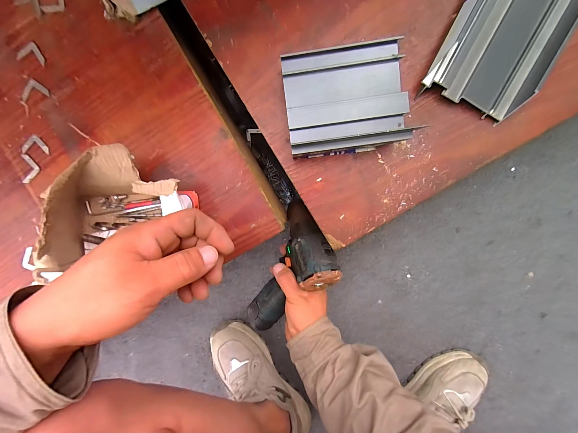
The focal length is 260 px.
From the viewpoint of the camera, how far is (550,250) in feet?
1.513

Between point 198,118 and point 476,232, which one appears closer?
point 198,118

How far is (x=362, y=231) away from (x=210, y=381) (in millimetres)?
467

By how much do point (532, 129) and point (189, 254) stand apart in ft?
1.267

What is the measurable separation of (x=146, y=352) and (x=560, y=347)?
81.3cm

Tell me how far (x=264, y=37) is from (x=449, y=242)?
1.472ft

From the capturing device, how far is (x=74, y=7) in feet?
1.019

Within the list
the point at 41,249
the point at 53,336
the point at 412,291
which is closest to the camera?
the point at 53,336

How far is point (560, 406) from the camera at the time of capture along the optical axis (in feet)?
1.596

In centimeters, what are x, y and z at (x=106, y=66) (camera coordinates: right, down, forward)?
(-22.6, -18.6, 31.7)

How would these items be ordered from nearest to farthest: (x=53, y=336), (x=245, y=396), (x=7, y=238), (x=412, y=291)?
1. (x=53, y=336)
2. (x=7, y=238)
3. (x=245, y=396)
4. (x=412, y=291)

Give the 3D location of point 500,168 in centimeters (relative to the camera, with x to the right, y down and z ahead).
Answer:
(37.4, -8.4, 45.3)

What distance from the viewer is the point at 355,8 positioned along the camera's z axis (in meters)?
0.290

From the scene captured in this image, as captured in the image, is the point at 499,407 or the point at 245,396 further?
the point at 499,407

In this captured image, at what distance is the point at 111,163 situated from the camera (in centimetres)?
28.3

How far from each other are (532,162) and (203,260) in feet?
1.859

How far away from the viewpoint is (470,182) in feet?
1.504

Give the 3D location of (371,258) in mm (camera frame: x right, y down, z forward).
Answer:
(156, 79, 484)

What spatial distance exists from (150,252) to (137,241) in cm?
1.2

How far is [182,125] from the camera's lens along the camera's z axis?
1.046ft

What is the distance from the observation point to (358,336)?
49.1 centimetres

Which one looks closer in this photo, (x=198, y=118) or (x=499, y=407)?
(x=198, y=118)

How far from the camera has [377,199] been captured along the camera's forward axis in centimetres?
31.0
